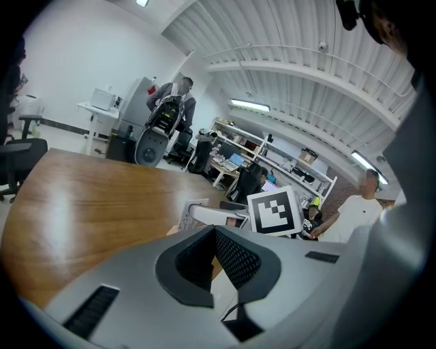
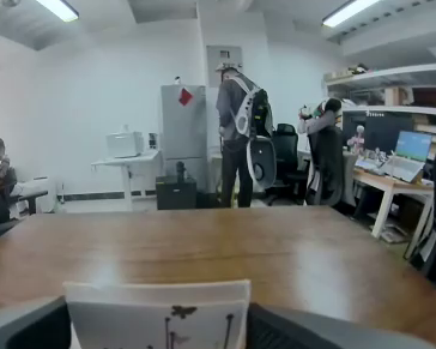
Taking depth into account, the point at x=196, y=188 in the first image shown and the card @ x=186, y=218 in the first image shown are 41 centimetres apart.
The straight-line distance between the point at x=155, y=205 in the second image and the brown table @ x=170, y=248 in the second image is 209 centimetres.
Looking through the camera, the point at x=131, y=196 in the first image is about 30 centimetres away.
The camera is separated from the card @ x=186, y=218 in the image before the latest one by 26 centimetres.
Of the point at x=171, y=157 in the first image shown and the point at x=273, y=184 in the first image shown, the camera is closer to the point at x=273, y=184 in the first image shown.
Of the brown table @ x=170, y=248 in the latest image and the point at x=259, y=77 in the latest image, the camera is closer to the brown table @ x=170, y=248 in the latest image.
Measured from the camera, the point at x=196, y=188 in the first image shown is 66 centimetres away.
